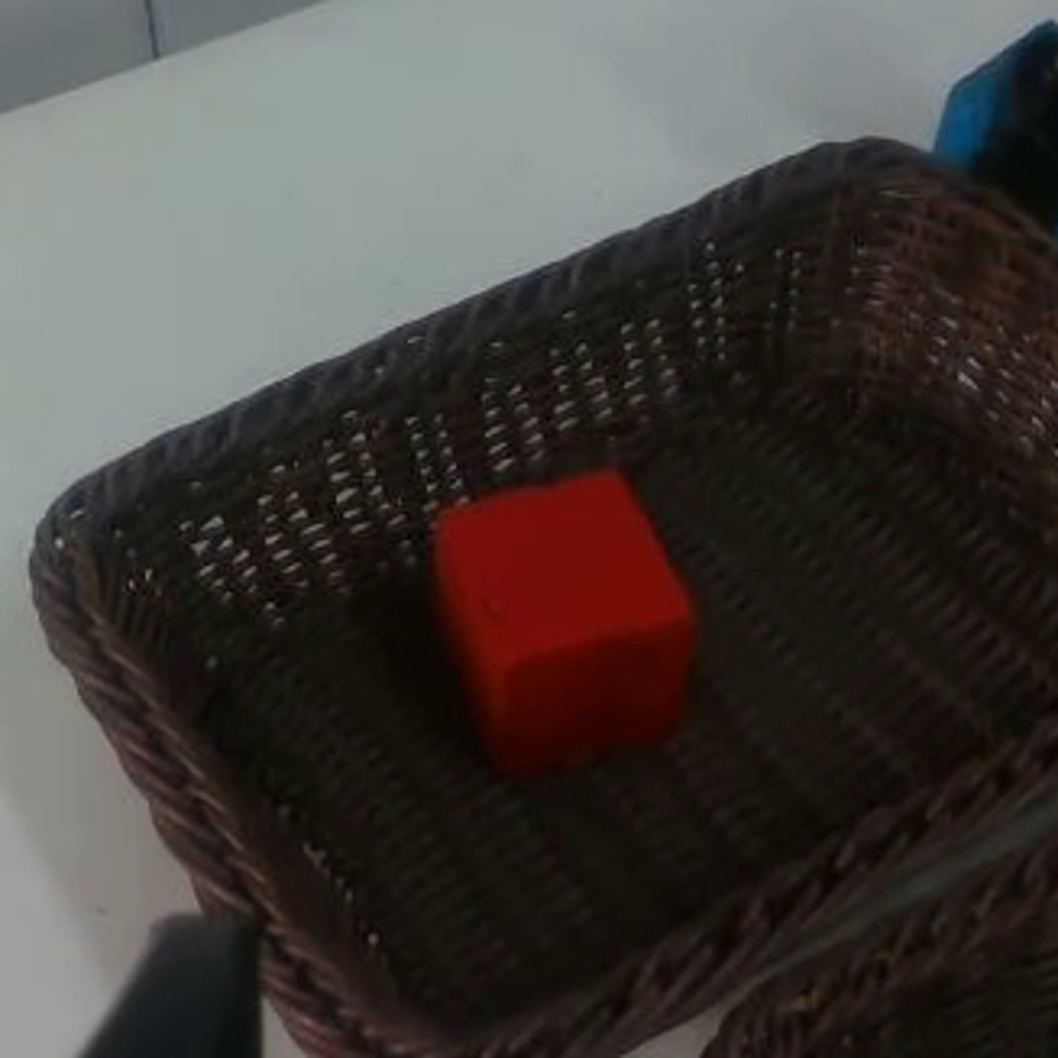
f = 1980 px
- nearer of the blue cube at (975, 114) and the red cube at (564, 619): The red cube
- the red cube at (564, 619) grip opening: 58 millimetres
